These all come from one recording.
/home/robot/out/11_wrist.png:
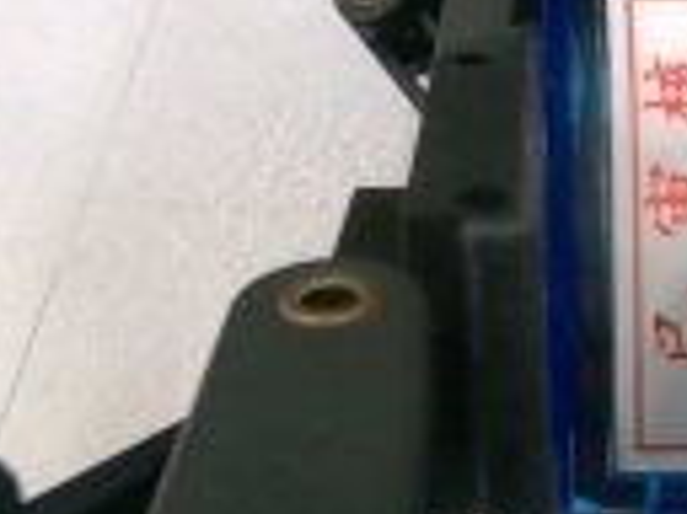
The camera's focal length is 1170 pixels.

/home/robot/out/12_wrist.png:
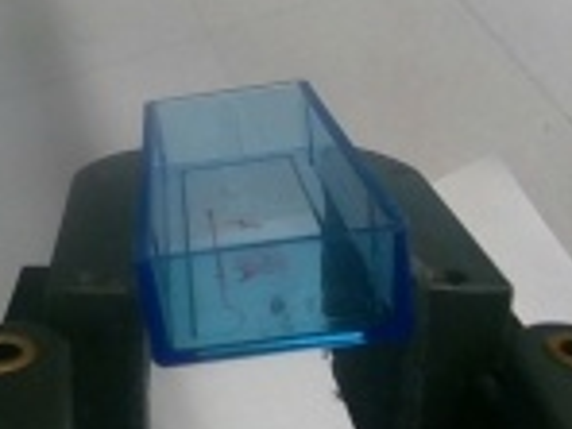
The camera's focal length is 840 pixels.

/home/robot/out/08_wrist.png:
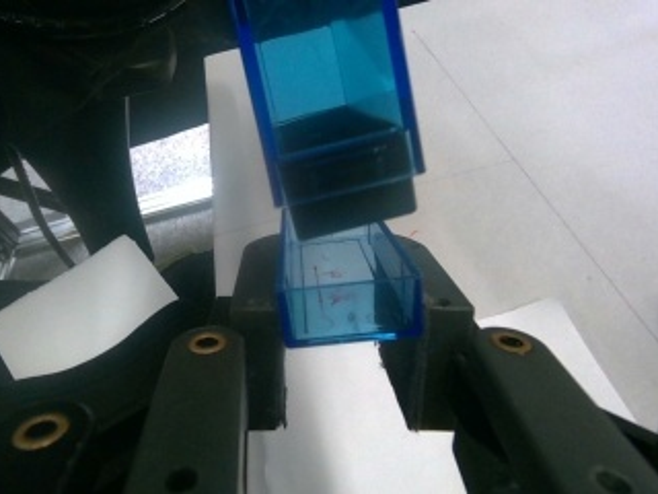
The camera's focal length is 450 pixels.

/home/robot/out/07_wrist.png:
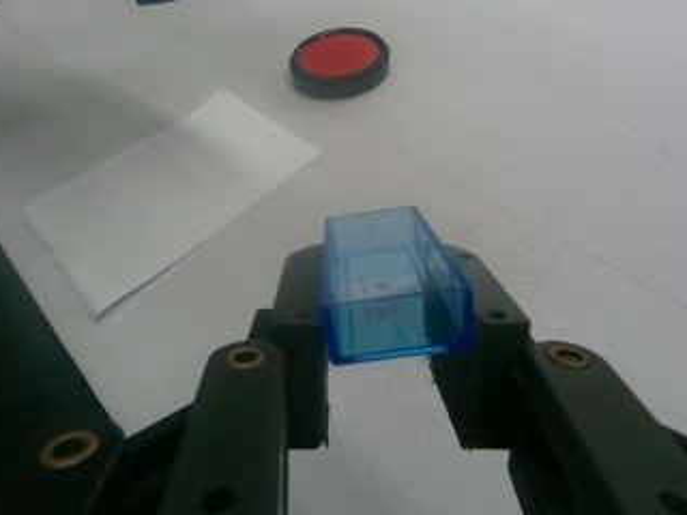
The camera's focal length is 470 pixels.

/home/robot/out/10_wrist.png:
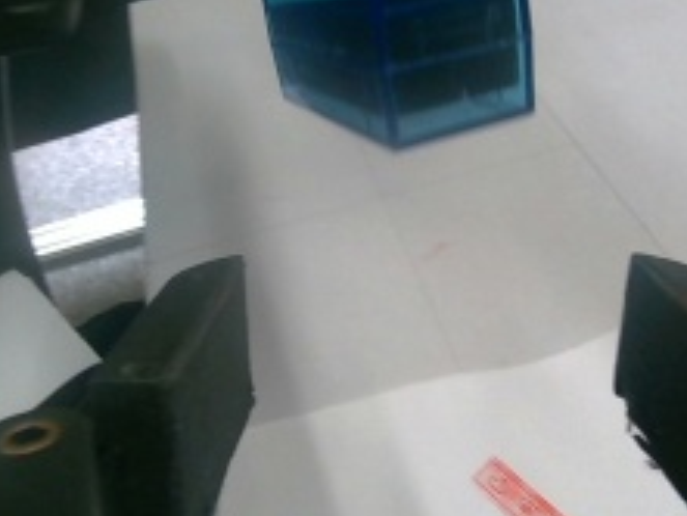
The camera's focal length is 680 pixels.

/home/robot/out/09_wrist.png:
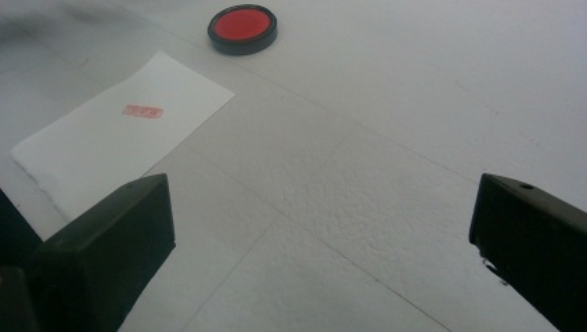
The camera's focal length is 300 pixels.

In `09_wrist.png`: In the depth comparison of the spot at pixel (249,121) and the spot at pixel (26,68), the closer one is the spot at pixel (249,121).
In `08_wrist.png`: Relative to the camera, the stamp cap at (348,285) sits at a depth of 81mm.
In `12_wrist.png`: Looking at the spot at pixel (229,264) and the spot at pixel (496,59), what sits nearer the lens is the spot at pixel (229,264).
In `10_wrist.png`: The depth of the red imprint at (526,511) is 195mm.
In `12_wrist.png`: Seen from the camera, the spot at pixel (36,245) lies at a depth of 261mm.
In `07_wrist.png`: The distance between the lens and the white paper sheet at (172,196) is 269mm.
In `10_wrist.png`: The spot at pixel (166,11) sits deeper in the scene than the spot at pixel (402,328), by 203mm.
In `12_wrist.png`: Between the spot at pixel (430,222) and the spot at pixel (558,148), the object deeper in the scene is the spot at pixel (558,148).
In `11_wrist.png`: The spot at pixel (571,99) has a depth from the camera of 102mm.
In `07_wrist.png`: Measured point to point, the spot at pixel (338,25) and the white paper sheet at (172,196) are 202mm apart.
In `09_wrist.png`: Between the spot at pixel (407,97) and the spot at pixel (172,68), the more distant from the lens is the spot at pixel (172,68).
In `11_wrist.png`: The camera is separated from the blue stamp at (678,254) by 96mm.
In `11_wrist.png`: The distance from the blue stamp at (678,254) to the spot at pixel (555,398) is 16mm.
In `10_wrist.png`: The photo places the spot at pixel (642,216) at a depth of 264mm.
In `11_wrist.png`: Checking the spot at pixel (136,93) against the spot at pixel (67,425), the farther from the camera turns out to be the spot at pixel (136,93).
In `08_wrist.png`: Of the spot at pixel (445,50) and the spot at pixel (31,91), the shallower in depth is the spot at pixel (31,91).
